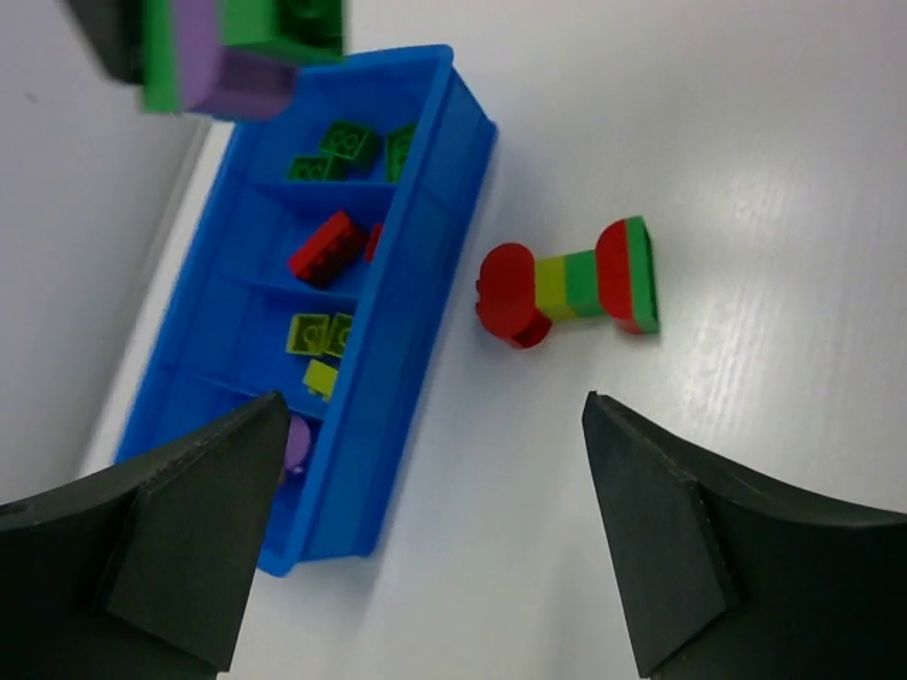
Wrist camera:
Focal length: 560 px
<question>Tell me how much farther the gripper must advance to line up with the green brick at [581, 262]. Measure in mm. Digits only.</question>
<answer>166</answer>
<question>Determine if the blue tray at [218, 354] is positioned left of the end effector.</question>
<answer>yes</answer>
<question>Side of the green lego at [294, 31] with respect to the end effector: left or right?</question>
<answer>left</answer>
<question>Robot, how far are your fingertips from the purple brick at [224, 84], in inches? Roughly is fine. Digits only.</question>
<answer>4</answer>
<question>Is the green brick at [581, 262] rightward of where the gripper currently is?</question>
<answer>yes</answer>
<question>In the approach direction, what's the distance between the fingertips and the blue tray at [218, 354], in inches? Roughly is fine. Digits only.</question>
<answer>8</answer>
